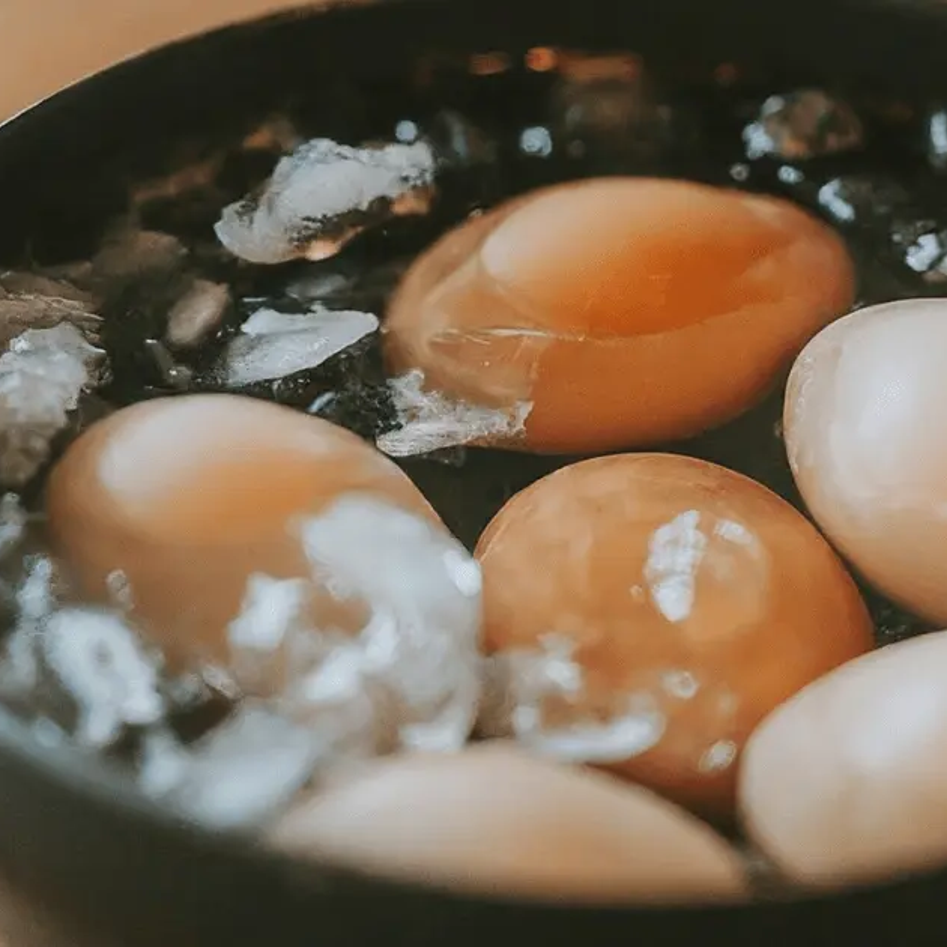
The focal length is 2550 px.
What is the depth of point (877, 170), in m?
0.389
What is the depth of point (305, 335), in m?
0.356
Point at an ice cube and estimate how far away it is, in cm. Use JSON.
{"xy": [405, 614], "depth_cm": 30.3}
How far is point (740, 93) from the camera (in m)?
0.394
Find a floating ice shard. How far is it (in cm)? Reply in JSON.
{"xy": [326, 199], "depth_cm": 37.4}
